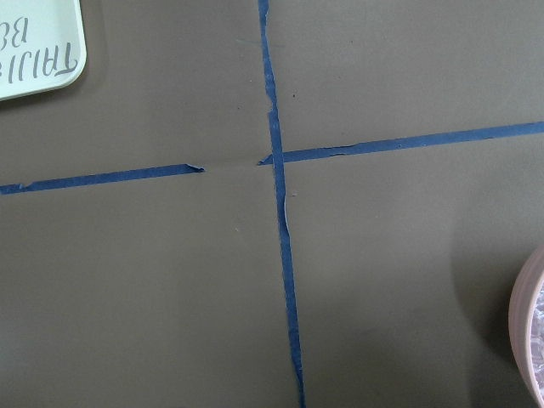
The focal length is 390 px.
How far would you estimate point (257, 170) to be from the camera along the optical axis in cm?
38.1

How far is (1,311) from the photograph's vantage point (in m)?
0.411

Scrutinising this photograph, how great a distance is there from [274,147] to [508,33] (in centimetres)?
23.6

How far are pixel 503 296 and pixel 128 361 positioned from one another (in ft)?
1.189

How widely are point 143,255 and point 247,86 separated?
0.197 metres

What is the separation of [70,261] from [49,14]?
0.846 feet

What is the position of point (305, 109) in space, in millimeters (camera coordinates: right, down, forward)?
(31, -89, 376)

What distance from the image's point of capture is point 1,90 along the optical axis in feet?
1.348

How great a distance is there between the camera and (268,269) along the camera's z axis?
1.243ft

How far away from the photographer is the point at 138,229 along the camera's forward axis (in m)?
0.395

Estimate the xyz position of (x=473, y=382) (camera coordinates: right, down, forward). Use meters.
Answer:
(0.181, 0.163, 0.354)

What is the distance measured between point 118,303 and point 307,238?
0.660 feet

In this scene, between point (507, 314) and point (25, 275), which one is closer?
point (507, 314)

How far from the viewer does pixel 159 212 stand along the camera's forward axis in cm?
39.2

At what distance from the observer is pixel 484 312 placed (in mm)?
354

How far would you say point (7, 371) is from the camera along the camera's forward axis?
40.9 centimetres

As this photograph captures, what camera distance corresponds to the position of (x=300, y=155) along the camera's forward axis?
0.376 meters

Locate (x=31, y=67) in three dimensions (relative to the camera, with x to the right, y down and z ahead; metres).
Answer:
(-0.252, -0.141, 0.408)

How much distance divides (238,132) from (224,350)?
8.40 inches

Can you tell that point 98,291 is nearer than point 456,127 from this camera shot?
No

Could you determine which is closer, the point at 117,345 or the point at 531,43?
the point at 531,43
